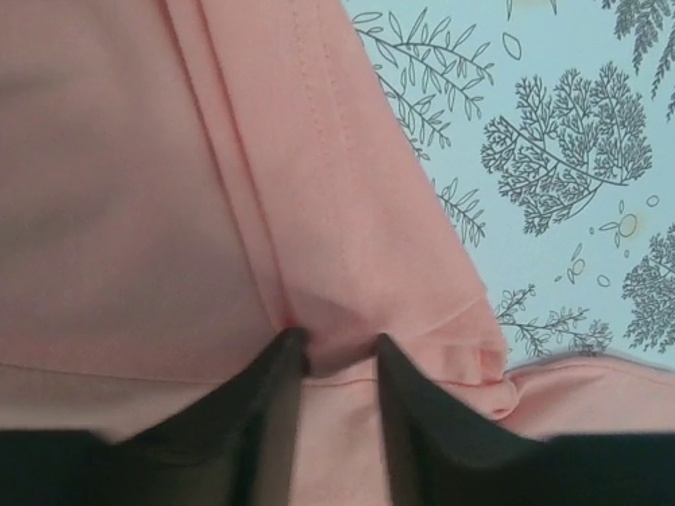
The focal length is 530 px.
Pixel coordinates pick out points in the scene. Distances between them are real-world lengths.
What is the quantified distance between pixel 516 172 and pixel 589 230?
4.3cm

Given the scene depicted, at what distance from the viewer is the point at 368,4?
136 millimetres

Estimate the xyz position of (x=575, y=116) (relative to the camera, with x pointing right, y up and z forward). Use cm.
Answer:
(7.7, 4.4, 17.2)

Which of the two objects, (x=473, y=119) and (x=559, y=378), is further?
(x=559, y=378)

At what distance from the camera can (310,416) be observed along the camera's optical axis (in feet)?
0.54

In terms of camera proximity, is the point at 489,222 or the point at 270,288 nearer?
the point at 270,288

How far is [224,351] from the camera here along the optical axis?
146 mm

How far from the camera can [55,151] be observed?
0.12m

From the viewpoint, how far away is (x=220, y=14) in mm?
118

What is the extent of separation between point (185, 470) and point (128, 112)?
9.8cm

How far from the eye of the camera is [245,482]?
0.07 m

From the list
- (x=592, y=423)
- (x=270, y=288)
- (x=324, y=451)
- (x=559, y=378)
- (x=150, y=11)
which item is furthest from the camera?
(x=592, y=423)

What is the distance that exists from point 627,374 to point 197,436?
21.2 cm

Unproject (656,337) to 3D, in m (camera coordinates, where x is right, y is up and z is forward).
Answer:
(0.139, -0.037, 0.226)

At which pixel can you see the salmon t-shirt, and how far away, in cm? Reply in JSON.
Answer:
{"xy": [123, 154], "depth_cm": 12.2}

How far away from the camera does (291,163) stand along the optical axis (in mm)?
133

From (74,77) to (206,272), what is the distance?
5.4cm

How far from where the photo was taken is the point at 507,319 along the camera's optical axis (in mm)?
188
